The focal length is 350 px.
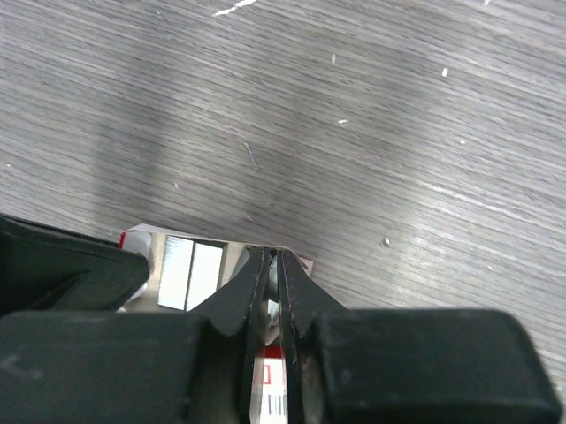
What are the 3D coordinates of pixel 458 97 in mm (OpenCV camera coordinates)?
(70, -46, 133)

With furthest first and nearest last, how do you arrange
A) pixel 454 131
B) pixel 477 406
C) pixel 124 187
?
pixel 124 187 > pixel 454 131 > pixel 477 406

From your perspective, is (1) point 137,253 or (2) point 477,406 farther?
(1) point 137,253

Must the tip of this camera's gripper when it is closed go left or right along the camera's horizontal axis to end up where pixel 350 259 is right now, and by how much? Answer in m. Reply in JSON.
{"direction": "right", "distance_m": 0.034}

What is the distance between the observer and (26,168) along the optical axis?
164 millimetres

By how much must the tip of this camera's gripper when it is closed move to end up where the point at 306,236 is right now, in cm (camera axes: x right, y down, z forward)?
(1.5, -0.9, 0.4)

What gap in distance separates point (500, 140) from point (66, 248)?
0.163m

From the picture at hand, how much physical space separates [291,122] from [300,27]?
0.119 ft

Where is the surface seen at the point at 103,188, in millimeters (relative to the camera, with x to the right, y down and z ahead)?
(-82, -13, 161)

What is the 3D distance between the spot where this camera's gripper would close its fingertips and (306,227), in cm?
2.0

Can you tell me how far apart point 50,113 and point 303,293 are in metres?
0.144

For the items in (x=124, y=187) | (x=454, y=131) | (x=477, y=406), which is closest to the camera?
(x=477, y=406)

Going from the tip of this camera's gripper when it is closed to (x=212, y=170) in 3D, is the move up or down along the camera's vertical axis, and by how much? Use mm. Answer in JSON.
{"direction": "up", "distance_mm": 38}

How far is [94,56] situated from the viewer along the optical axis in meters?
0.148

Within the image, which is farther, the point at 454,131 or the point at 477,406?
the point at 454,131

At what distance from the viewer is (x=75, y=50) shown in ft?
0.488

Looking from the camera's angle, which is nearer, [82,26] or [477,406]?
[477,406]

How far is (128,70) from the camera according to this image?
148 mm

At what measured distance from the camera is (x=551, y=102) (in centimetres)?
13.0

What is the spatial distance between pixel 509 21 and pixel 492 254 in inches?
3.53

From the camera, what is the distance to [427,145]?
0.455 ft

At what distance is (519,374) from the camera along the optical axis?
0.100 ft

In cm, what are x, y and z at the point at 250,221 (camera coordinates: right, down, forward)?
(-1.2, 0.2, 15.5)

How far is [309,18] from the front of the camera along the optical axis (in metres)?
0.134

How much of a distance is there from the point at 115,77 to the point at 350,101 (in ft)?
0.331

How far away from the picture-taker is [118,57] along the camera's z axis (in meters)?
0.147

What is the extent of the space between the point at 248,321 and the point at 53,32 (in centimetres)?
15.4
